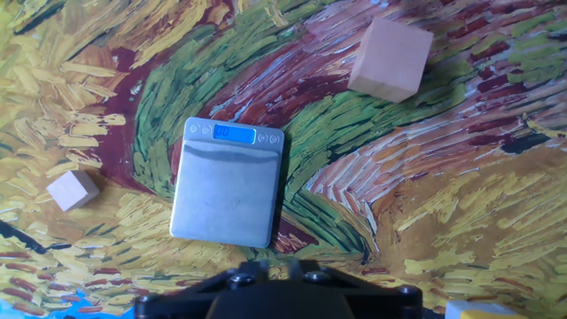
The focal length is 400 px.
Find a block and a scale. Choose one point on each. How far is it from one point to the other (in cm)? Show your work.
Block: at (394, 48), depth ~ 37.7 cm
Scale: at (231, 151), depth ~ 41.7 cm
Gap across the image ~ 18.6 cm
Depth gap = 41.7 - 37.7 = 4.0 cm
Straight-line distance = sqrt(gap across the image**2 + depth gap**2) = sqrt(18.6**2 + 4.0**2) = 19.0 cm
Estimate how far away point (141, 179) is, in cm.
42.6
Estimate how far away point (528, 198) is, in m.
0.433
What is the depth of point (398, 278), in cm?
42.7
